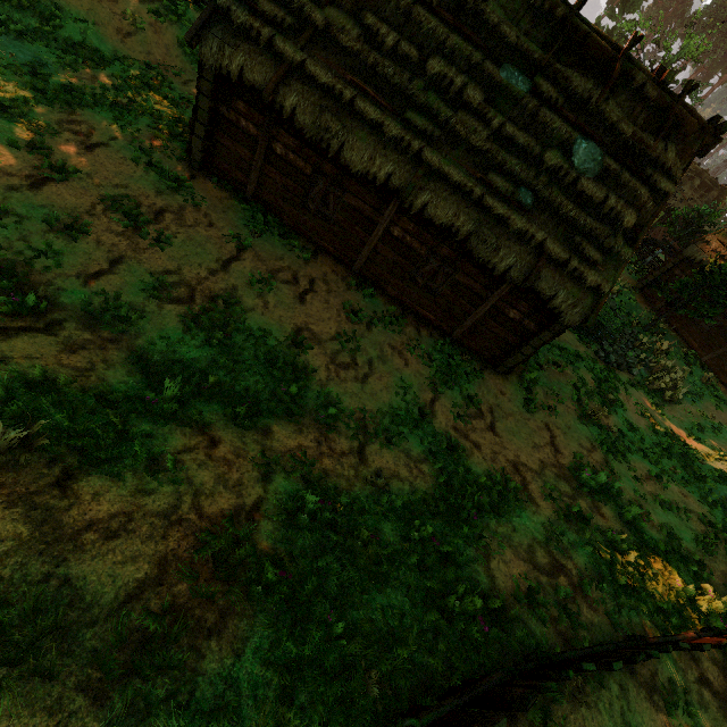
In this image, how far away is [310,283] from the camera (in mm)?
10633

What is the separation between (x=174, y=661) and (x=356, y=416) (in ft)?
19.2

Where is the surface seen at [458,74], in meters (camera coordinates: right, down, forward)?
(2.39, -7.27, 9.14)

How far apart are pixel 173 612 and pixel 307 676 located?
5.13 feet

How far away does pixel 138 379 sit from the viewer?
666 centimetres

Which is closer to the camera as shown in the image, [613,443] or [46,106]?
[46,106]

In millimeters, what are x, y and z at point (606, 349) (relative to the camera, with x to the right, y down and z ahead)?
(11989, -702, 17969)

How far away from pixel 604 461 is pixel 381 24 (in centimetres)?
1374

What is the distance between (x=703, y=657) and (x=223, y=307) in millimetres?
12518

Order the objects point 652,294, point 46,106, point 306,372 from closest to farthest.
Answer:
1. point 306,372
2. point 46,106
3. point 652,294

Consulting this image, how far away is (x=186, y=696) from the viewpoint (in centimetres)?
316

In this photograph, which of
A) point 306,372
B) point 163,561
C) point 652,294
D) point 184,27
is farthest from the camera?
point 652,294

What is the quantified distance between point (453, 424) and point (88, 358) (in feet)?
27.5

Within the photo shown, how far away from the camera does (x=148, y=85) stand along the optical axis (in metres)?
12.4

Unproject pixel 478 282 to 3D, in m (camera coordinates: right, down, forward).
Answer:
(3.47, -2.45, 10.95)

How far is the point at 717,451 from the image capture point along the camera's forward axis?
1538 cm

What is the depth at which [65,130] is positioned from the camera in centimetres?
950

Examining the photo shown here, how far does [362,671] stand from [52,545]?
3.47 m

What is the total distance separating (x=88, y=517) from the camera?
371 centimetres

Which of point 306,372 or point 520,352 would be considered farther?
point 520,352

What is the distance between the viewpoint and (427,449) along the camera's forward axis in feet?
29.2

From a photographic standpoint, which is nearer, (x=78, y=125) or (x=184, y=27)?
(x=78, y=125)

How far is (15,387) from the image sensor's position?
4.68 meters
